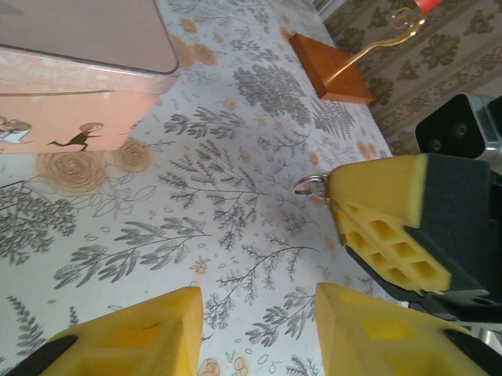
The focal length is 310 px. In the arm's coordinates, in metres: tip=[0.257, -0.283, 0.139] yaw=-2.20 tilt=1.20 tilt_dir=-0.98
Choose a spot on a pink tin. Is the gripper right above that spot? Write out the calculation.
Pink tin: pixel (86, 66)
Where the gripper would land: (116, 346)
Offset right in the picture: about -0.069 m
Offset up in the picture: about 0.095 m
Picture right, in the arm's axes = (cos(yaw), sin(yaw)) = (cos(-2.20), sin(-2.20)) = (-0.589, -0.808)
Picture up, in the arm's axes = (-sin(yaw), cos(yaw)) = (0.808, -0.589)
Move = offset right * picture right + offset up * picture up = -0.069 * (-0.589, -0.808) + 0.095 * (0.808, -0.589) = (0.117, 0.000) m
New position = tip + move = (0.257, -0.283) + (0.117, 0.000) = (0.374, -0.283) m
Distance to move = sqrt(0.117^2 + 0.000^2) = 0.117 m
Lined up (within 0.02 m)? 0.117 >= 0.02, so no
